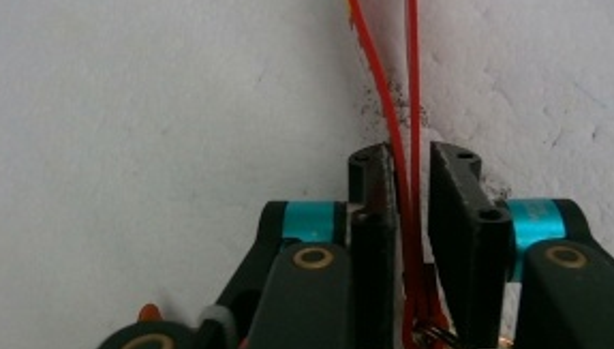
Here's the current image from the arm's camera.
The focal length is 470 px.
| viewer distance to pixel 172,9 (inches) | 5.1 |
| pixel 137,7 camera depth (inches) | 5.2 |
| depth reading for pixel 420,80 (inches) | 4.6 |
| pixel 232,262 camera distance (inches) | 4.6 |
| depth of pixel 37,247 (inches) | 5.0 |
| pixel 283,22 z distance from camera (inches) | 4.9 |
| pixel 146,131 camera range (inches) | 5.0 |
